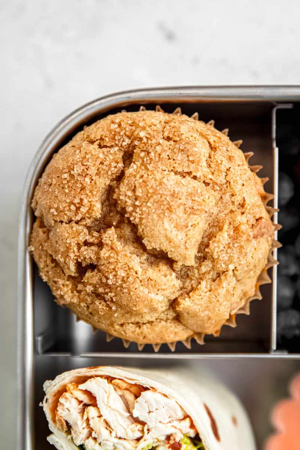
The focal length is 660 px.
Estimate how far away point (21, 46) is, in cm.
25.6
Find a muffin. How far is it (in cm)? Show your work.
Position in the image: (152, 227)
Edge pixels: (40, 180), (267, 277)
Size in pixels = sqrt((267 - 40)**2 + (277 - 180)**2) = 247 px
Real size ~ 7.4 cm
Depth = focal length * real size / size in pixels = 660 * 7.4 / 247 = 19.8 cm
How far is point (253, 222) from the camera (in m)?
0.202
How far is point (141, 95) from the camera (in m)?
0.211
